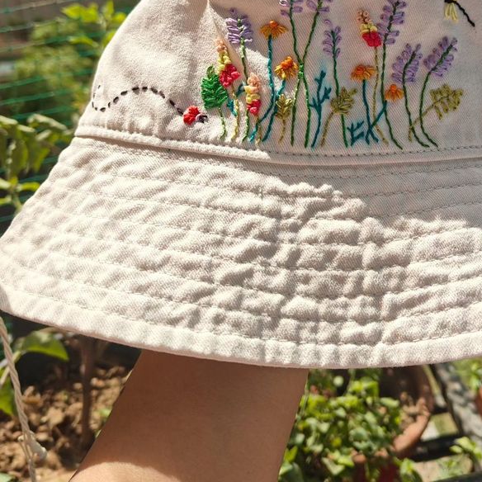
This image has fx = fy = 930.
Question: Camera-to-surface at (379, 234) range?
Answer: The surface at (379, 234) has a depth from the camera of 14.2 inches.

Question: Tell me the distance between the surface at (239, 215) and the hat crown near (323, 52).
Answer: A string stretched from the surface at (239, 215) to the hat crown near (323, 52) would measure 3.0 inches.

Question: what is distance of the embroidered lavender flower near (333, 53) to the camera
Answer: The embroidered lavender flower near (333, 53) has a depth from the camera of 14.9 inches.

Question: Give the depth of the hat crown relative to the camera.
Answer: Measured from the camera, the hat crown is 14.8 inches away.

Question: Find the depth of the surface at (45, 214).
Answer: The surface at (45, 214) appears at a camera distance of 14.9 inches.

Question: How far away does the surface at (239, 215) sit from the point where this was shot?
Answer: The surface at (239, 215) appears at a camera distance of 14.1 inches.

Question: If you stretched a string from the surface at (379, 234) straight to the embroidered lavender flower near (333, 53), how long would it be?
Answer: The distance of the surface at (379, 234) from the embroidered lavender flower near (333, 53) is about 3.0 inches.

